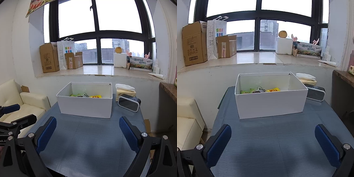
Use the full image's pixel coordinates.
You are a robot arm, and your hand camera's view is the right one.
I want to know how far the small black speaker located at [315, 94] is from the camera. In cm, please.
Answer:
50.4 cm.
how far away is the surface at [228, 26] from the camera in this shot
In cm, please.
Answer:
98.2 cm.
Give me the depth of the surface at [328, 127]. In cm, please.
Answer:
34.2 cm.
